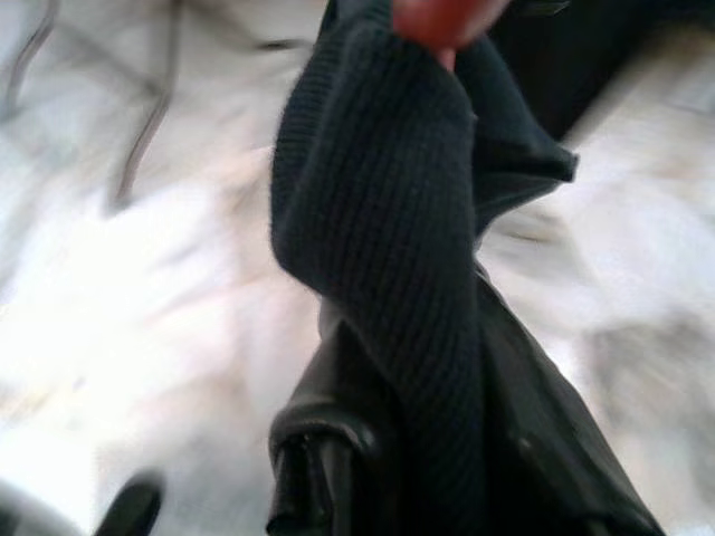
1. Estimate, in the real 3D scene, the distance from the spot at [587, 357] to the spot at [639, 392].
110 mm
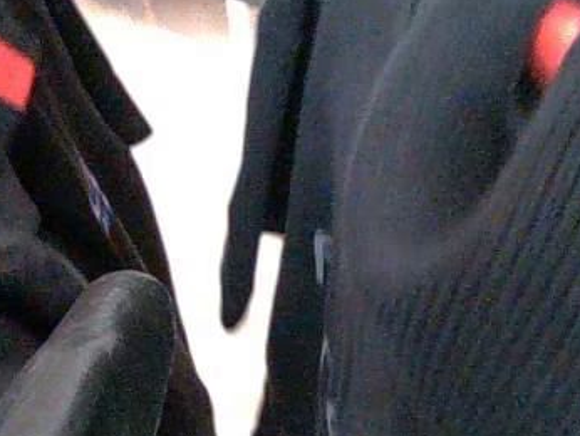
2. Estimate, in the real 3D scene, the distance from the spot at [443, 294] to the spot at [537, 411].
13 mm
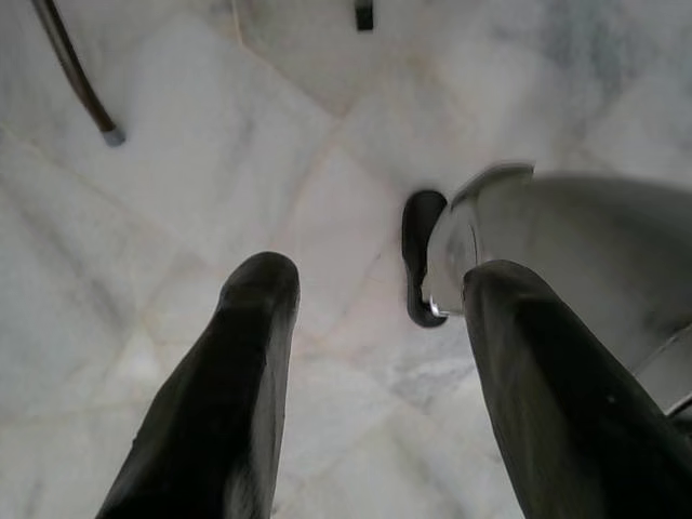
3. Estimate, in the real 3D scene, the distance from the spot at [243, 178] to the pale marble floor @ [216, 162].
43 mm
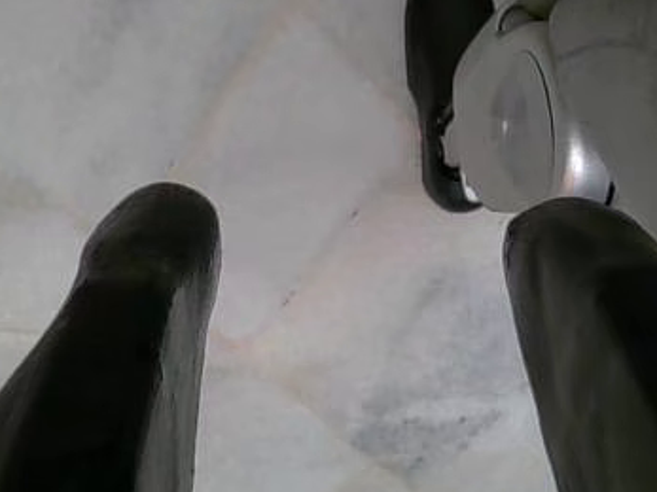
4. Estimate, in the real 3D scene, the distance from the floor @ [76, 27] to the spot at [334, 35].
203 mm
